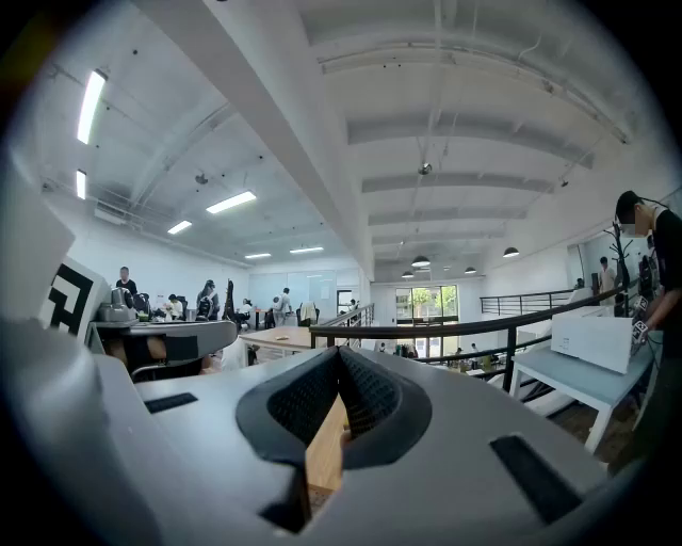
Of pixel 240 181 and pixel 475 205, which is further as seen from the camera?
pixel 475 205

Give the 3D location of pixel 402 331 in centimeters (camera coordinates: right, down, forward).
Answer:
(42.1, 42.6, 102.5)

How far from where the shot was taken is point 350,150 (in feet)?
7.840

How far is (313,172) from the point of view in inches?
45.43

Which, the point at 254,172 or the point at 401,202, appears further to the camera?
the point at 401,202

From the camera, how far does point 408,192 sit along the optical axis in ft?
11.620

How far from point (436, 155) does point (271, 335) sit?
3.940m

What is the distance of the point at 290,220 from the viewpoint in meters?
4.888

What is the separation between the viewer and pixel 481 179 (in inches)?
106.34

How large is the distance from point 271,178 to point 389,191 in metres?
2.709

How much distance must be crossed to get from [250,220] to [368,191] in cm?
376.9

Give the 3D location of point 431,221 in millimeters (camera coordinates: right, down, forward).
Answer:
(2671, -1416, 4309)

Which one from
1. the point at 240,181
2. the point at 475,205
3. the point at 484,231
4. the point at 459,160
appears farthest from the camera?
the point at 484,231

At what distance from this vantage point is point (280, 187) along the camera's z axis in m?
3.337

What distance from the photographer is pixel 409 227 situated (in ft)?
15.997

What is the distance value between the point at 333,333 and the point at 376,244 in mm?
5137

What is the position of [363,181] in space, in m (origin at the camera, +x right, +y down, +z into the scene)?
(0.529, -2.000, 3.411)

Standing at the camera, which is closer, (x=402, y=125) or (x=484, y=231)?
(x=402, y=125)

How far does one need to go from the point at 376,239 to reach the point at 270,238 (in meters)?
4.088

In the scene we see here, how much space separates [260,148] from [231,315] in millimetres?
4017

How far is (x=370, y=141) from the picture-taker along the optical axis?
2.062 metres

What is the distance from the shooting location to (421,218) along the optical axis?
433.0 centimetres

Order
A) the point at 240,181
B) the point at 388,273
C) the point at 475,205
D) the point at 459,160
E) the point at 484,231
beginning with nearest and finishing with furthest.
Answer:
1. the point at 459,160
2. the point at 240,181
3. the point at 475,205
4. the point at 484,231
5. the point at 388,273
